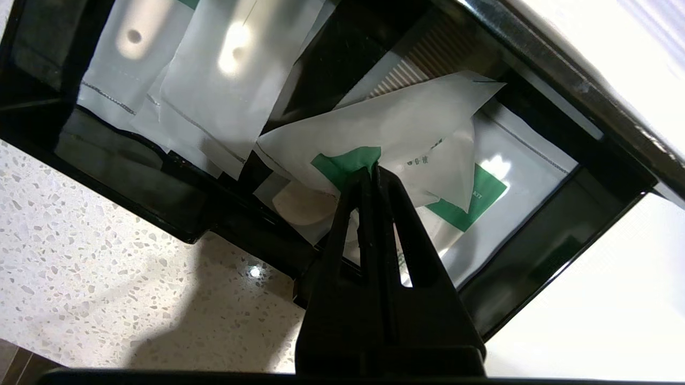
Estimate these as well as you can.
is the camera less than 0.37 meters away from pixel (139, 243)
yep

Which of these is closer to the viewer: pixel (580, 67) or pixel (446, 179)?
pixel (580, 67)

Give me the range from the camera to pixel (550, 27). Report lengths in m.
0.091

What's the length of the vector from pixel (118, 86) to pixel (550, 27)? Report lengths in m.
0.153

